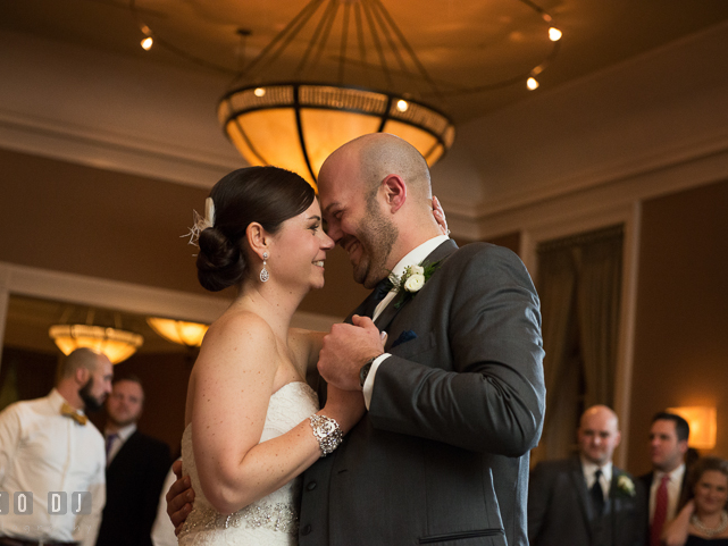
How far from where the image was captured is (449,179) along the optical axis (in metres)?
8.92

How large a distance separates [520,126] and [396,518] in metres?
6.65

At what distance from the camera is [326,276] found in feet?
27.6

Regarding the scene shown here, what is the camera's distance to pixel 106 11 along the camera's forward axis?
6825mm

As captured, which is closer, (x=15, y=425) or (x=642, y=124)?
(x=15, y=425)

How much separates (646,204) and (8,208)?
5.09 m

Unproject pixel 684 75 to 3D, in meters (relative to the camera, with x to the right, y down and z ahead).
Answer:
(2.36, -1.46, 6.79)

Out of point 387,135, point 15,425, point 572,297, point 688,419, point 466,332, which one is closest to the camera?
point 466,332

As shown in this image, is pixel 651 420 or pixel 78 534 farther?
pixel 651 420

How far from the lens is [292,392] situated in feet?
7.65

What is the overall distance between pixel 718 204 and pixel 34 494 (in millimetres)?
5033

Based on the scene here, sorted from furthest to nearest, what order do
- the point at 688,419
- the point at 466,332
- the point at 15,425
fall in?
the point at 688,419 > the point at 15,425 > the point at 466,332

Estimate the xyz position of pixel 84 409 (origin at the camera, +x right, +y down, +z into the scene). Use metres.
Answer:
(-1.70, 0.83, 5.60)

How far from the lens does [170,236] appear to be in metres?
7.82

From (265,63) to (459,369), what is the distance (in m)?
5.85

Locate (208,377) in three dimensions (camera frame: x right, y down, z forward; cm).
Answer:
(-36, 24, 213)

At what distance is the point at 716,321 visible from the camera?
663 centimetres

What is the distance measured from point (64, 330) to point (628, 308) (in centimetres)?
739

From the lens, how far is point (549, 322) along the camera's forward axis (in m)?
8.25

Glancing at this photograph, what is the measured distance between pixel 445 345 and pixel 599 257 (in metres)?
6.16

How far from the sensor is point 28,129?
24.3ft

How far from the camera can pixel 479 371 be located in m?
1.80

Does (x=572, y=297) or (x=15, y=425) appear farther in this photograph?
(x=572, y=297)
